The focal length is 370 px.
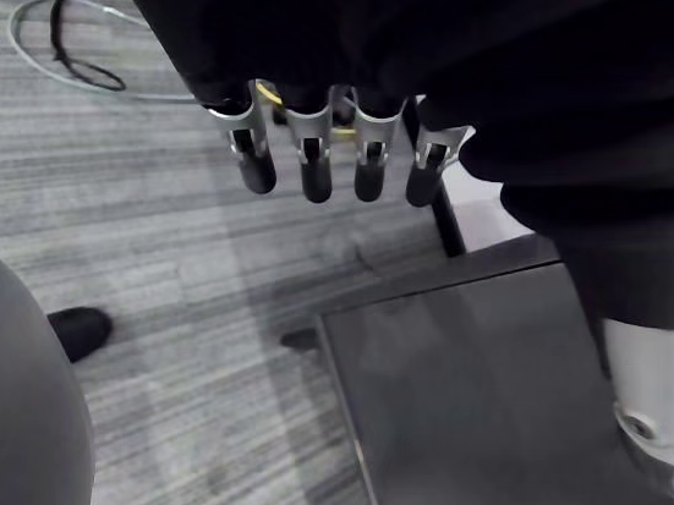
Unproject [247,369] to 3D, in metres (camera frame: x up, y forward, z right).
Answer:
(-0.199, 0.620, -0.151)

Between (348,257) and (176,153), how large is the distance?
372mm

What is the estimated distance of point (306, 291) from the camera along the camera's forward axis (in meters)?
0.706

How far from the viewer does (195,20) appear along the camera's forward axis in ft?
0.237

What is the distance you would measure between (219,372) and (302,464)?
0.212m

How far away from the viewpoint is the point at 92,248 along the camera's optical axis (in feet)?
1.882

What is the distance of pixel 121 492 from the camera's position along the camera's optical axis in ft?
1.674

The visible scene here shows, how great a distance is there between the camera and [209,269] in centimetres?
64.0

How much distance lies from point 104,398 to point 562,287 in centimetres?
59.8

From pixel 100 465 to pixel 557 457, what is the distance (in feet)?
1.887

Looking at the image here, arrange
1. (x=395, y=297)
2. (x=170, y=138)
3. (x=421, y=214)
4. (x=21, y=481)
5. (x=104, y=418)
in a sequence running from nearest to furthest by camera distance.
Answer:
(x=21, y=481)
(x=395, y=297)
(x=104, y=418)
(x=170, y=138)
(x=421, y=214)

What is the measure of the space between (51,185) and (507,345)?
65.9 cm

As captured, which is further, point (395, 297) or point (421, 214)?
point (421, 214)

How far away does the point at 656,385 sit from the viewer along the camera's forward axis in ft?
0.218

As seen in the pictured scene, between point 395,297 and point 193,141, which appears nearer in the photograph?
point 395,297

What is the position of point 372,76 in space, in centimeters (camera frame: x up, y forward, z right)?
(3.4, 7.4, 0.7)

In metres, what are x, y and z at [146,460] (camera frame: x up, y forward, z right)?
(-0.302, 0.530, -0.277)

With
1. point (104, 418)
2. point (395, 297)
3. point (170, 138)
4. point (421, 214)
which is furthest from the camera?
point (421, 214)

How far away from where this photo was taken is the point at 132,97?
0.664m

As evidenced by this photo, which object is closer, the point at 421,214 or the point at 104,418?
the point at 104,418

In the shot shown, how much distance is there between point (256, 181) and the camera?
0.153 metres

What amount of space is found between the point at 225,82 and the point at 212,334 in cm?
57.6

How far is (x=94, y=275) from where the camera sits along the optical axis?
0.566m
